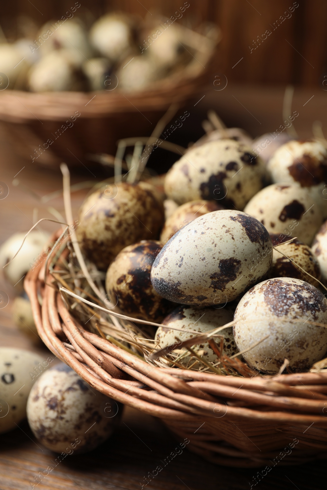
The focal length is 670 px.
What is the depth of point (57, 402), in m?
0.184
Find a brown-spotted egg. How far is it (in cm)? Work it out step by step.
Location: (213, 260)
Edges: (154, 286), (268, 234)
Size in the image = sqrt((268 - 154)^2 + (286 - 234)^2) = 125 px
Actual size: about 3.3 cm
Depth = focal length * actual size / size in the image = 670 * 3.3 / 125 = 17.7 cm
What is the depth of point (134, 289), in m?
0.193
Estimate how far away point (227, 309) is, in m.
0.184
